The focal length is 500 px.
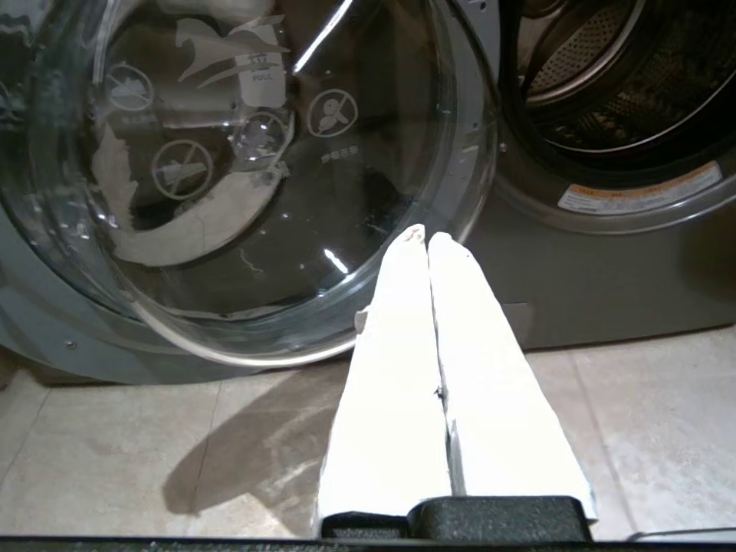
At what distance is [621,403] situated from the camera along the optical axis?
2.754ft

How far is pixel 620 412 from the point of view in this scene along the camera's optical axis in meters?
0.83

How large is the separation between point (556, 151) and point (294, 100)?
0.36m

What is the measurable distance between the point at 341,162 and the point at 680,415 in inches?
27.28

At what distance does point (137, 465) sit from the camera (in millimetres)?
857

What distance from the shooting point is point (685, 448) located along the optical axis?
773 millimetres

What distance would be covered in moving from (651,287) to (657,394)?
187 millimetres

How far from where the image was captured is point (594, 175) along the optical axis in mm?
711

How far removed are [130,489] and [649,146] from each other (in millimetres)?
997

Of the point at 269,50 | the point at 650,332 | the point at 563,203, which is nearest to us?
the point at 269,50

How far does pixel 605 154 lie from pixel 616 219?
4.16 inches

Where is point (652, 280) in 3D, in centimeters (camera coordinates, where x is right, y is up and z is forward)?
(47.5, -0.8, 81.7)

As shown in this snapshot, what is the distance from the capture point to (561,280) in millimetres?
805

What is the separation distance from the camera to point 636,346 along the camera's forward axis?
91.8 centimetres

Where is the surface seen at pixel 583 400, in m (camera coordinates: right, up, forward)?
(0.372, -0.215, 0.848)

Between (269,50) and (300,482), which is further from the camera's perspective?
(300,482)

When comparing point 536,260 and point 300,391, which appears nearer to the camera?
point 536,260

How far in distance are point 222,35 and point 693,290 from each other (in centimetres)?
83.0

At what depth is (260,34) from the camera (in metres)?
0.55

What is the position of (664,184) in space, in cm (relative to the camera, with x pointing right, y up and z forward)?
(43.9, 13.6, 72.4)

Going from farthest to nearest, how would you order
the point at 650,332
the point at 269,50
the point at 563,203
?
the point at 650,332
the point at 563,203
the point at 269,50

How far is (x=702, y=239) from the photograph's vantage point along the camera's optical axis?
2.512ft

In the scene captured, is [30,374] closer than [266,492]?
No
